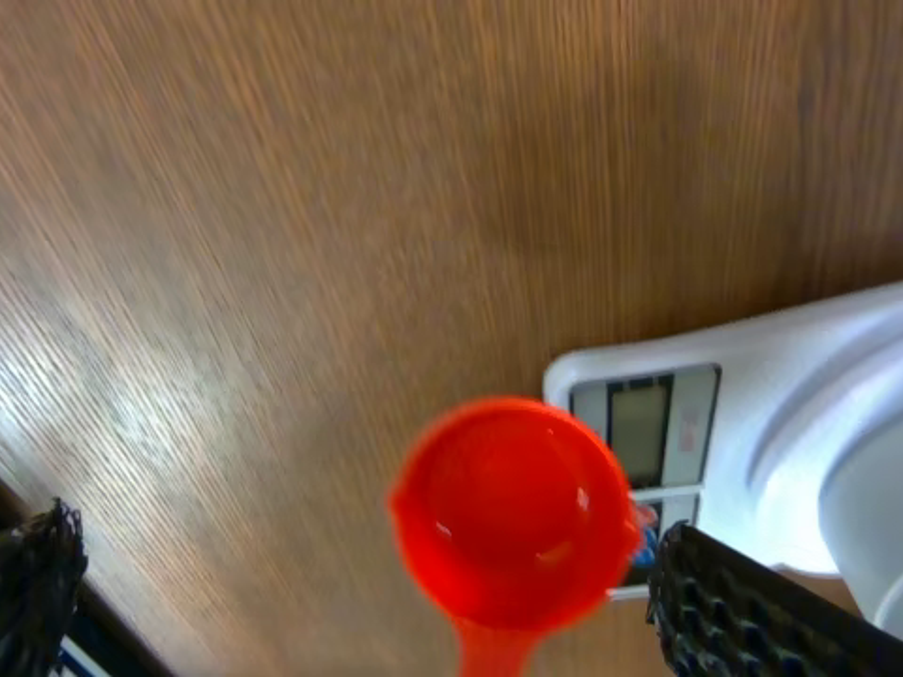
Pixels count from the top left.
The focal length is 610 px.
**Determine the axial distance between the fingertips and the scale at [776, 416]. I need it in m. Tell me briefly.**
0.131 m or so.

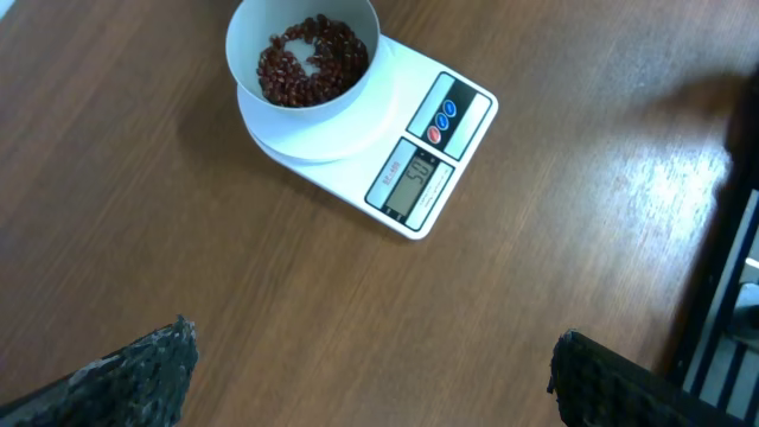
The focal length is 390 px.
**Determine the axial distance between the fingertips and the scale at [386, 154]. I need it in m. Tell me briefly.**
0.257 m or so.

